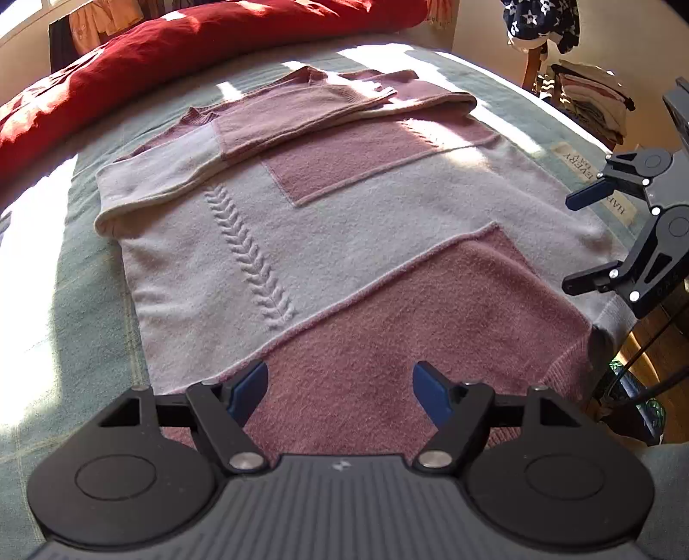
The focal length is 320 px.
[INFO] estimated depth of the spot at pixel column 108, row 192: 0.273 m
[INFO] distance from camera to the spot at pixel column 356, row 312: 0.203 m
[INFO] straight-line distance the spot at pixel column 334, row 48 to the spot at pixel column 560, row 408: 0.766 m
